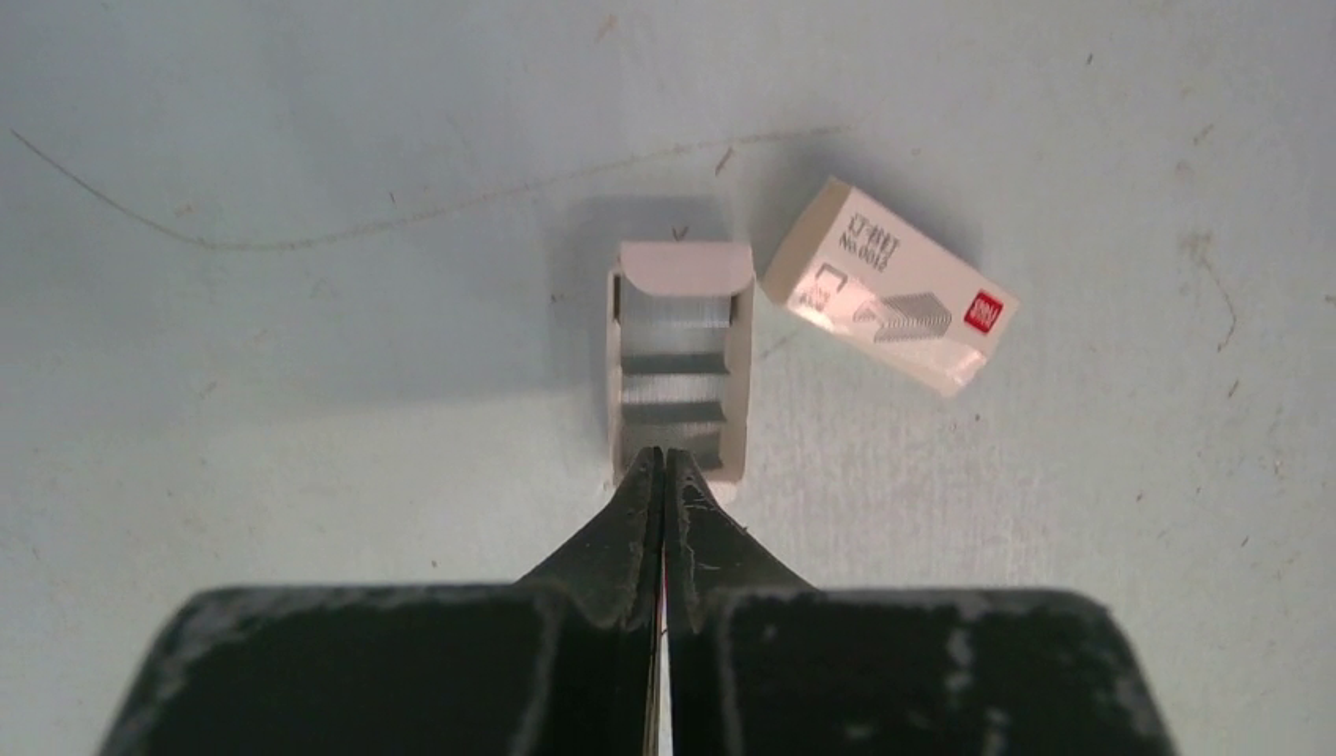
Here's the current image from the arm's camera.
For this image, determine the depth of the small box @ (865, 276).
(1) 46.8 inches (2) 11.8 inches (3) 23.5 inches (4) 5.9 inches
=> 4
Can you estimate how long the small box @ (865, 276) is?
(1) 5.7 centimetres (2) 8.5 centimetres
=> 1
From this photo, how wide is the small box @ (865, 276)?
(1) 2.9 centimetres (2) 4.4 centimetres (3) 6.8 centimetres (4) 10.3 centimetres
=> 1
